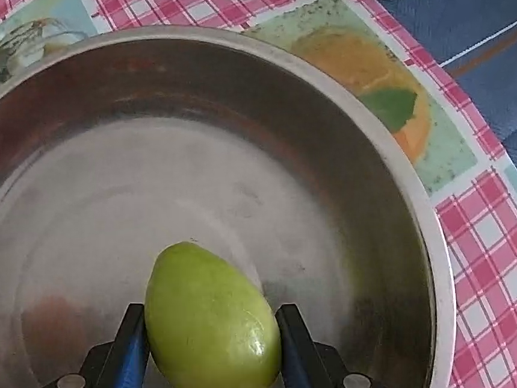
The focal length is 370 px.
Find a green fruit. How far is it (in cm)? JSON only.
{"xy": [212, 328], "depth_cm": 9.7}
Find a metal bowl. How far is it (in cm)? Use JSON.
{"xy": [142, 141], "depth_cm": 15.9}
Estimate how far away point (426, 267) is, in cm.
9.8
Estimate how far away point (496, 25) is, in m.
0.144
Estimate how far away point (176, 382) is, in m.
0.104
